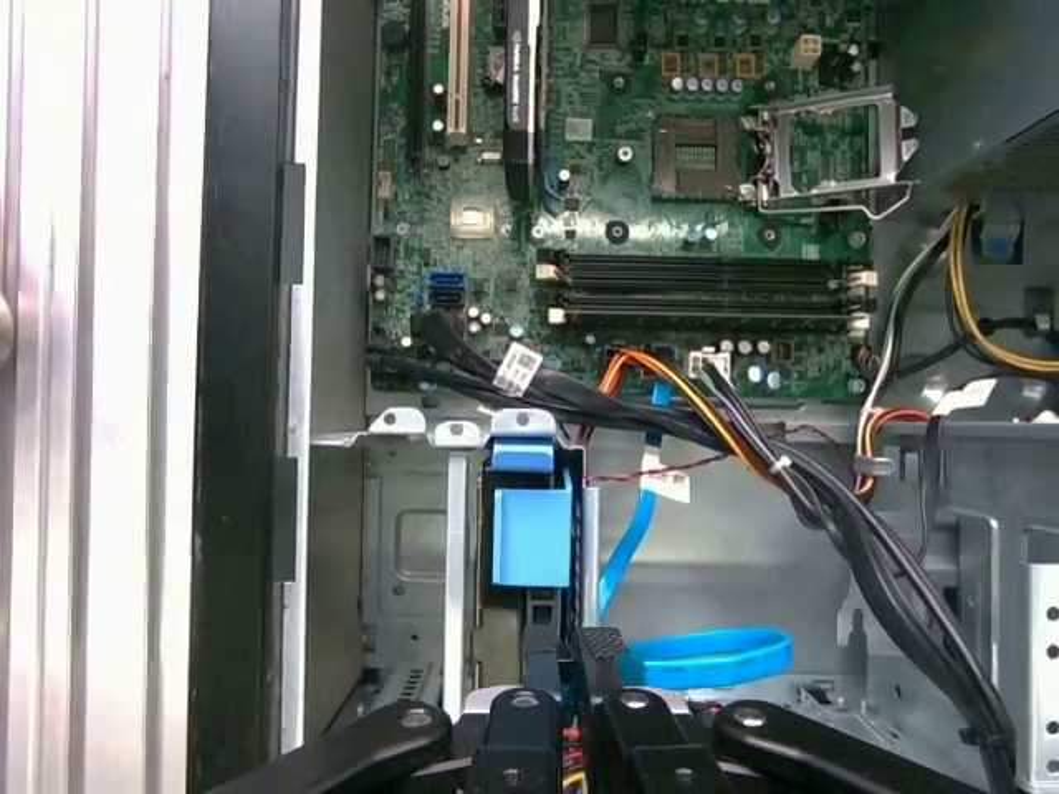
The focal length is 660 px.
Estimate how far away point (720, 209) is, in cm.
32.1
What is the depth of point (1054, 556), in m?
0.20
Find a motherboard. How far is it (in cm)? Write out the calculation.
Location: (575, 157)
Endpoints: (373, 190), (848, 201)
Span in the image = sqrt((848 - 373)**2 + (201 - 190)**2) = 475 px
True span ~ 22.8 cm
Distance = focal length * true span / span in the image = 660 * 22.8 / 475 = 31.7 cm
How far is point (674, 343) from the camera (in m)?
0.31
